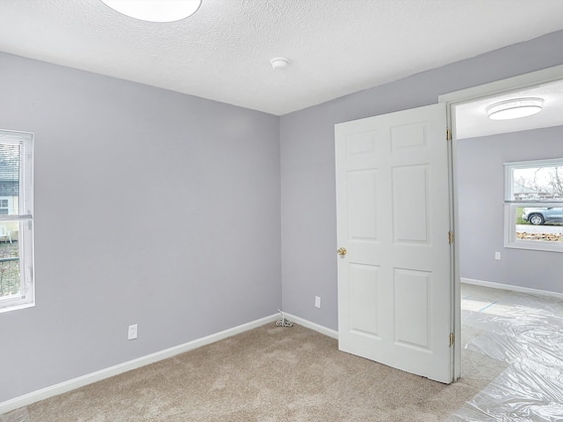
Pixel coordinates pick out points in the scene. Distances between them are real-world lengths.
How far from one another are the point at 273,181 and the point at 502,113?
8.88 ft

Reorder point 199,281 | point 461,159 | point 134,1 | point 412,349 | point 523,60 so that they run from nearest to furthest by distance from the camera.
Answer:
point 134,1 → point 523,60 → point 412,349 → point 199,281 → point 461,159

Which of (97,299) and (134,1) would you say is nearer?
(134,1)

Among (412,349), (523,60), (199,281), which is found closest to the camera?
(523,60)

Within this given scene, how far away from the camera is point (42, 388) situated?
7.58ft

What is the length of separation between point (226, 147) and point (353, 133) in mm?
1354

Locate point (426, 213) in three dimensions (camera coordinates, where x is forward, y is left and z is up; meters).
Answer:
(2.50, -1.15, -0.02)

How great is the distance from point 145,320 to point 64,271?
0.79 meters

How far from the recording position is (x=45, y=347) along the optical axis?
234 centimetres

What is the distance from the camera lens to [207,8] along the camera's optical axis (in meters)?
1.74

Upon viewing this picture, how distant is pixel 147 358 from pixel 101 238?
1.13 metres

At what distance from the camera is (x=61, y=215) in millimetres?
2414

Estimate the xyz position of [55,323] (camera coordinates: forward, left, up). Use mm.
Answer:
(2379, 1676, -832)

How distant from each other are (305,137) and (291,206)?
0.82 meters

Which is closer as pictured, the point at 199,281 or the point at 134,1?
the point at 134,1

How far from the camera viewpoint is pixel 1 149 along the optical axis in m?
2.29

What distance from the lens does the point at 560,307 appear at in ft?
13.6

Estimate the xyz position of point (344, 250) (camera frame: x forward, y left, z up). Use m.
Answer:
(3.00, -0.59, -0.37)

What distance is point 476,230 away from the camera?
5.46 m

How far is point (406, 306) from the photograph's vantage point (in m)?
2.59

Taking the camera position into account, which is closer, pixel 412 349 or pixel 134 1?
pixel 134 1

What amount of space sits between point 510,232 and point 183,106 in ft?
17.1

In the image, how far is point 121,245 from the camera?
2.71 metres
